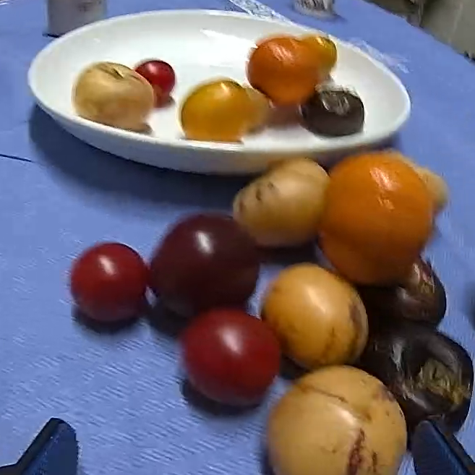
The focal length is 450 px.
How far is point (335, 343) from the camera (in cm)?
14.3
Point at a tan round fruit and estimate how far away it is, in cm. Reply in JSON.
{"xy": [337, 447], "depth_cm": 11.3}
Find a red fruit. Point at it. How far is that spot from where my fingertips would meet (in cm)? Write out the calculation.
Where the fingertips would meet: at (245, 415), depth ≈ 13.1 cm
Red fruit: at (230, 357), depth ≈ 13.5 cm
Ahead = object depth - fingertip depth = 13.5 - 13.1 = 0.4 cm
Right of the fingertips ≈ -0.4 cm
Down from the fingertips ≈ -1.7 cm
Total distance = √(ahead² + right² + down²) = √(0.4² + (-0.4)² + (-1.7)²) = 1.8 cm
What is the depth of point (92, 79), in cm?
20.6
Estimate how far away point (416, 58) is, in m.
0.43
